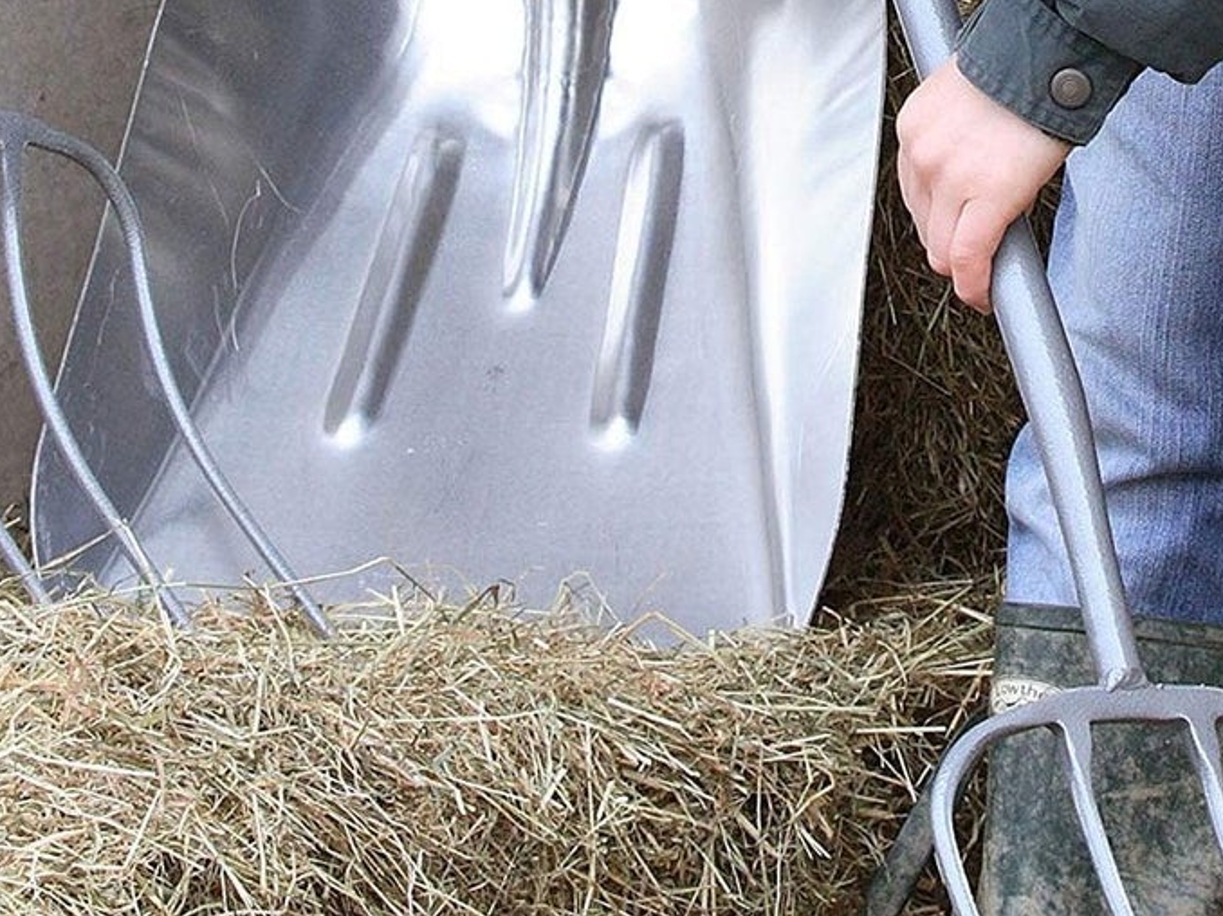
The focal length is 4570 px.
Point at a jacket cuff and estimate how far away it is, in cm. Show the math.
Position in the image: (1039, 60)
Endpoints: (974, 9), (1104, 114)
Size in pixels = √((1104 − 974)² + (114 − 9)²) = 167 px
True size ≈ 6.7 cm
Depth = focal length × true size / size in pixels = 4570 × 6.7 / 167 = 183.3 cm
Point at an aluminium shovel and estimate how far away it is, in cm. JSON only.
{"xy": [509, 145], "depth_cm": 246.6}
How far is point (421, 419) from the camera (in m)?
2.379
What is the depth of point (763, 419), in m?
2.346
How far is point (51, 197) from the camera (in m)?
2.604
